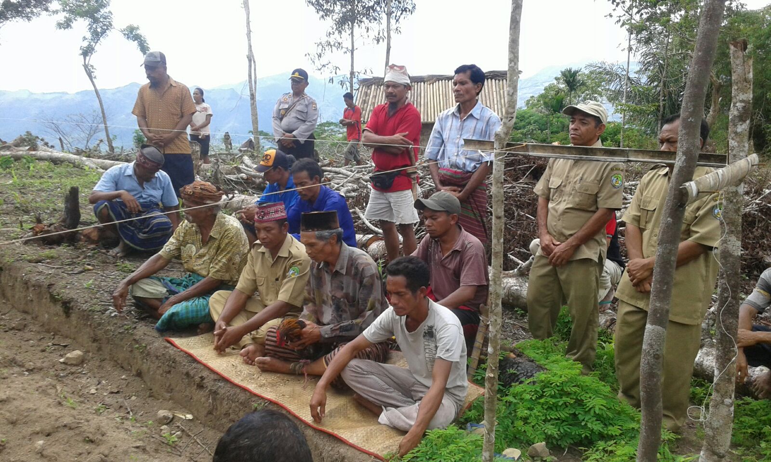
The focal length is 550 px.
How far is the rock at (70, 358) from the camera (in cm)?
469.1
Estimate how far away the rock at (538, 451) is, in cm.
302.3
